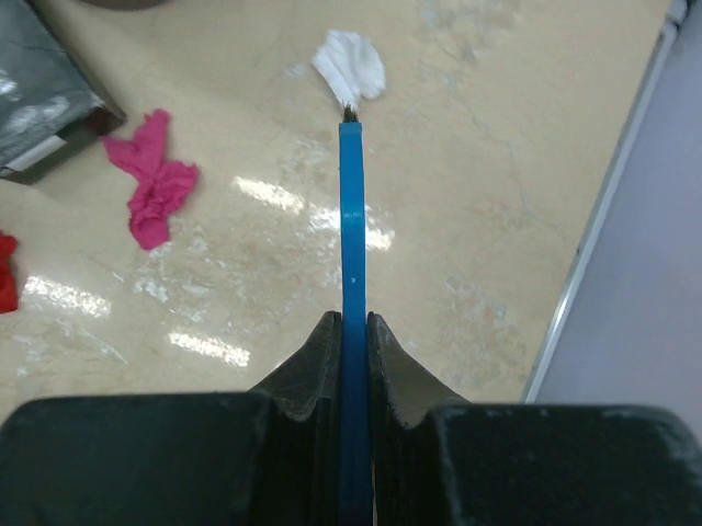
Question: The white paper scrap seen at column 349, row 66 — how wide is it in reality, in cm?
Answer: 5.3 centimetres.

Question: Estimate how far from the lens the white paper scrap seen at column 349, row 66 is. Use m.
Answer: 0.373 metres.

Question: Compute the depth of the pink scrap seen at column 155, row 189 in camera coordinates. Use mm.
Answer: 356 millimetres.

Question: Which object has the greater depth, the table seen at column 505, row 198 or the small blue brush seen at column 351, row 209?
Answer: The table.

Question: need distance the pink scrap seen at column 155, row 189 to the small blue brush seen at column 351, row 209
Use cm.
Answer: 29.4 centimetres.

